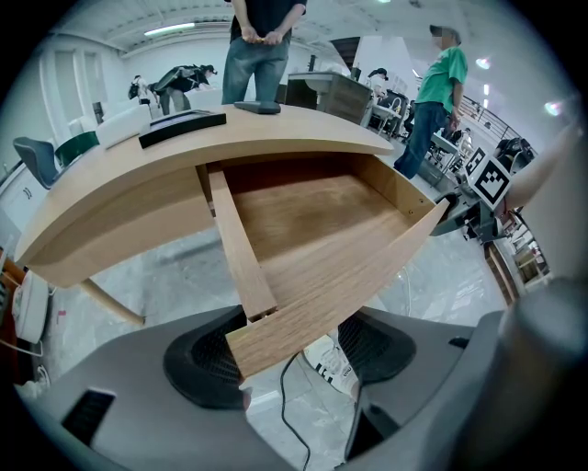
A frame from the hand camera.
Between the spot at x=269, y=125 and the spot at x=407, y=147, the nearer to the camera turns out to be the spot at x=269, y=125.
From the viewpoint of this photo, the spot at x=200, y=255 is 48.9 centimetres away.
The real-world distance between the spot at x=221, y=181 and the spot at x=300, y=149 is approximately 9.5 centimetres.
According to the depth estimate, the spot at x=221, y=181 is 10.4 centimetres from the camera.
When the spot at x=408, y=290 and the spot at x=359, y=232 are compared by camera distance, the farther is the spot at x=408, y=290.
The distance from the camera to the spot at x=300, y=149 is 14.3 centimetres.
